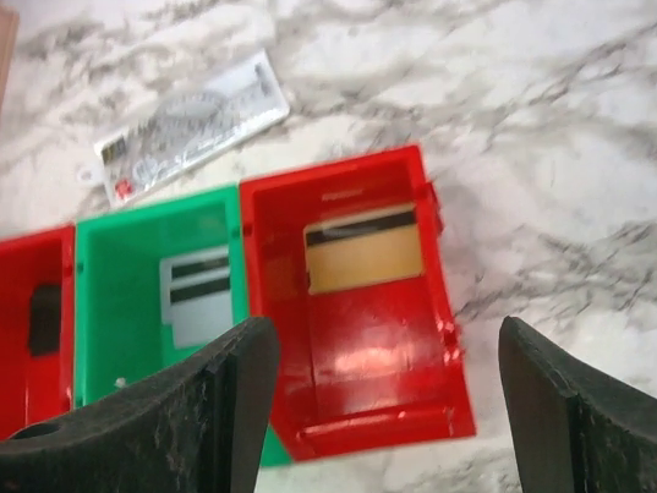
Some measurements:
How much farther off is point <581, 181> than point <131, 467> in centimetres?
Around 28.7 cm deeper.
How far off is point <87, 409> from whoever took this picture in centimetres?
Around 9.0 cm.
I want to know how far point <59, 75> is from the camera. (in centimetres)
I'd say 54.5 cm.
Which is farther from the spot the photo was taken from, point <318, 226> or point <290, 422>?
My answer is point <318, 226>.
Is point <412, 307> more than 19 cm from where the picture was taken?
Yes
